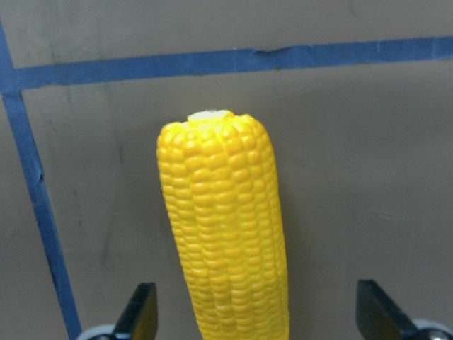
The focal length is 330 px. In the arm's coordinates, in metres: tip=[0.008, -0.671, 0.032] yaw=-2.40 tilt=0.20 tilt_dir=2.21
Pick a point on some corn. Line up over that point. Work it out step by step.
Corn: at (216, 162)
Where the gripper would land: (253, 288)
Gap right in the picture ≈ -0.016 m
Gap up in the picture ≈ 0.070 m
Picture right, in the arm's axes = (cos(yaw), sin(yaw)) = (cos(-2.40), sin(-2.40)) = (-0.737, -0.675)
Picture up, in the arm's axes = (-sin(yaw), cos(yaw)) = (0.675, -0.737)
Move = gap right × picture right + gap up × picture up = -0.016 × (-0.737, -0.675) + 0.070 × (0.675, -0.737) = (0.059, -0.041) m
New position = tip + move = (0.008, -0.671) + (0.059, -0.041) = (0.067, -0.712) m
Length of the move = √(0.059² + (-0.041)²) = 0.072 m
Lined up already (within 0.02 m)? 0.072 ≥ 0.02, so no
